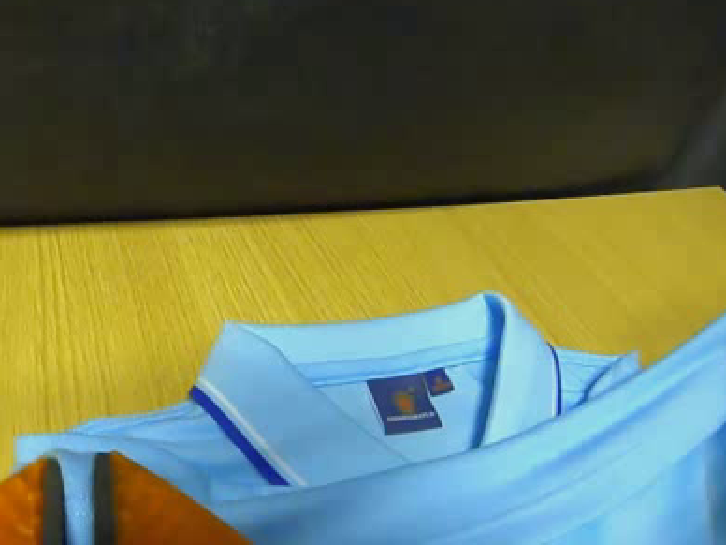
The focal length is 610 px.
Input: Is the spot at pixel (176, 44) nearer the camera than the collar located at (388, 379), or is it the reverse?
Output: The spot at pixel (176, 44) is the nearer one.
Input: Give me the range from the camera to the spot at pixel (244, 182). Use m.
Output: It's about 0.275 m away.
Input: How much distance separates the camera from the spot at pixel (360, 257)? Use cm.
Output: The depth is 30.2 cm.
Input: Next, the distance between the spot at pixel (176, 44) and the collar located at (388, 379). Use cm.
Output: My estimate is 17.1 cm.
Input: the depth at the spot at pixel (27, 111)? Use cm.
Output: I'd estimate 19.4 cm.
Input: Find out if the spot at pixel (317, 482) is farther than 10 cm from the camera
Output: yes
